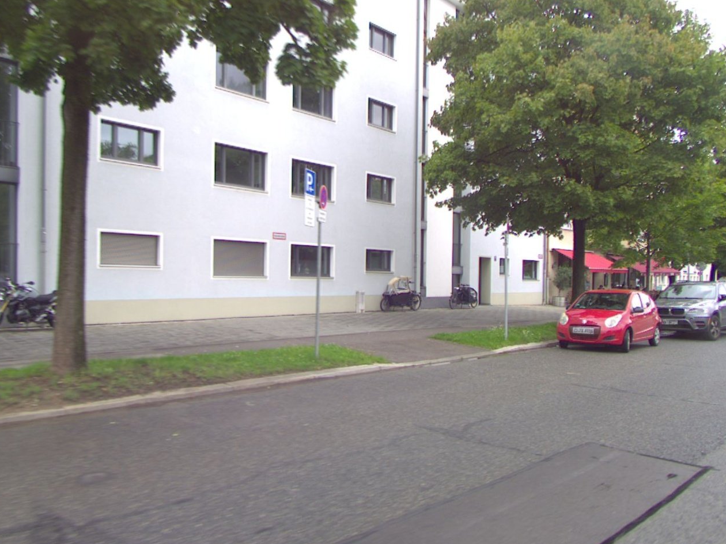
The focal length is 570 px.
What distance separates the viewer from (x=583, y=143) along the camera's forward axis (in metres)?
15.9

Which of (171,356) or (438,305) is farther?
(438,305)

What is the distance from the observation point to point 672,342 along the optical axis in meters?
16.4

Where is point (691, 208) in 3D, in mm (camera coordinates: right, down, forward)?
(12546, -2365, 23966)

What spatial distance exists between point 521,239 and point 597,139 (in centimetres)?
1673

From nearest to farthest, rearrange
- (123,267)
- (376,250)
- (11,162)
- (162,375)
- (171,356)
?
(162,375), (171,356), (11,162), (123,267), (376,250)

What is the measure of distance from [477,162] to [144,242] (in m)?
10.2

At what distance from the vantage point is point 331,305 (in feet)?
68.9

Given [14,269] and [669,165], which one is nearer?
[14,269]

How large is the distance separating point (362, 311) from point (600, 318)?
29.0 ft

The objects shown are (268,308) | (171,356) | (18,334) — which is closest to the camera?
(171,356)

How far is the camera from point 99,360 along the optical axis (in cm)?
808

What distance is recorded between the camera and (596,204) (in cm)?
1727

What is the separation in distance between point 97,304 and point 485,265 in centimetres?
2079

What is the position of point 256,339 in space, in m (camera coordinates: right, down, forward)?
(-2.37, 1.44, 12.43)

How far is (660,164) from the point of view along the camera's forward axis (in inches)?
645

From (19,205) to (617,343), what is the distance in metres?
15.4

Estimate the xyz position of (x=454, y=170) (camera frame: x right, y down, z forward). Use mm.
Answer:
(2751, -2984, 18032)

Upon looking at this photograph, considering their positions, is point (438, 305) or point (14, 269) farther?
point (438, 305)

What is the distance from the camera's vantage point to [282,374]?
895cm

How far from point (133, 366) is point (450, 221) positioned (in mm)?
21219

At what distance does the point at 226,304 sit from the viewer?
17.4 metres

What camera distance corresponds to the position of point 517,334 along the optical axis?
15011 mm
